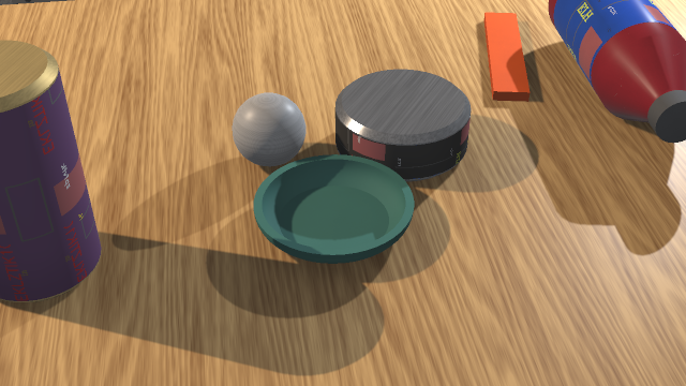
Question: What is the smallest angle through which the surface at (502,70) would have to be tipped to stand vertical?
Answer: 90°.

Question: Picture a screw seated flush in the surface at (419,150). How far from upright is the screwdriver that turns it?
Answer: 90°.

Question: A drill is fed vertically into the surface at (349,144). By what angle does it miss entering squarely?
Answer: 90°.

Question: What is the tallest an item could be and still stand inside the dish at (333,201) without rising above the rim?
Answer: 1.3cm.

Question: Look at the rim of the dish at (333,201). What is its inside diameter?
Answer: 8.2cm.

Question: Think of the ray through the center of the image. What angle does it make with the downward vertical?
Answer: 52°.

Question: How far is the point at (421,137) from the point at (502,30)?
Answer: 20.2cm.

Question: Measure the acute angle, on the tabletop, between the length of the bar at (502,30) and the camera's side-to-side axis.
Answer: 85°.

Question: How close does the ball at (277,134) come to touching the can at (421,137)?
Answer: 2.0cm.

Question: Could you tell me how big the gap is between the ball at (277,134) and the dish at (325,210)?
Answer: 0.7cm.

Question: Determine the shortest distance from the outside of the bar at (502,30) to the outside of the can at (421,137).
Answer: 4.4cm.

